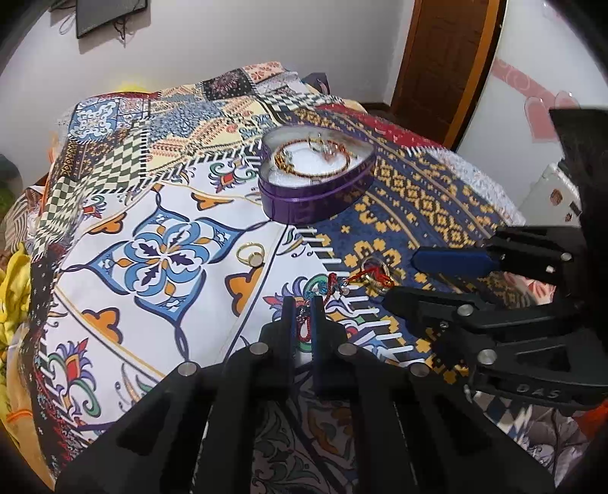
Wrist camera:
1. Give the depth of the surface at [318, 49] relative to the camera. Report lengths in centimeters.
Approximately 118.8 centimeters.
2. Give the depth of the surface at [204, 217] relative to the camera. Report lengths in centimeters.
Approximately 17.0 centimeters.
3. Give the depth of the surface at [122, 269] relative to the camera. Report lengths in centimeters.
Approximately 11.9 centimeters.
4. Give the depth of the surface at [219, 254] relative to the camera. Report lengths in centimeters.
Approximately 14.8 centimeters.
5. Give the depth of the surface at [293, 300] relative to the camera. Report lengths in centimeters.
Approximately 11.8 centimeters.
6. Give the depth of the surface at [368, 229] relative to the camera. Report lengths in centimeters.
Approximately 16.4 centimeters.
